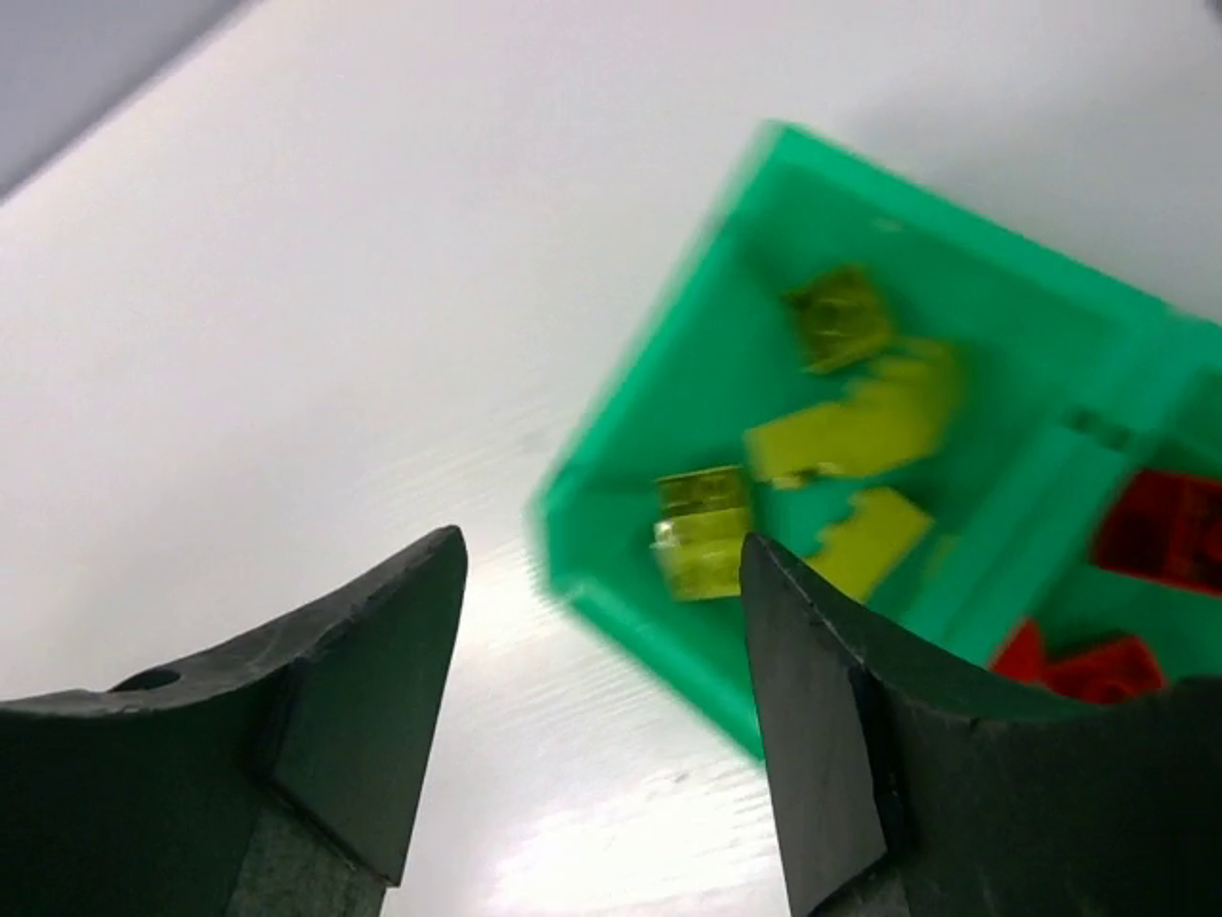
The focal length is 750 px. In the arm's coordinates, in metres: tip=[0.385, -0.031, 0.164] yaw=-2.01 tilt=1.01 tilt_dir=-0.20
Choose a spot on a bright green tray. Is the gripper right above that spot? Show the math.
Bright green tray: pixel (1075, 405)
Going straight down, the gripper lands at: (752, 536)
Gap right in the picture ≈ 0.097 m
Gap up in the picture ≈ 0.034 m
Picture right, in the arm's axes = (cos(yaw), sin(yaw)) = (cos(-2.01), sin(-2.01)) = (-0.425, -0.905)
Picture up, in the arm's axes = (-sin(yaw), cos(yaw)) = (0.905, -0.425)
Move = gap right × picture right + gap up × picture up = 0.097 × (-0.425, -0.905) + 0.034 × (0.905, -0.425) = (-0.010, -0.102) m
New position = tip + move = (0.385, -0.031) + (-0.010, -0.102) = (0.375, -0.133) m
Distance to move = √((-0.010)² + (-0.102)²) = 0.102 m
Lined up (within 0.02 m)? 0.102 ≥ 0.02, so no
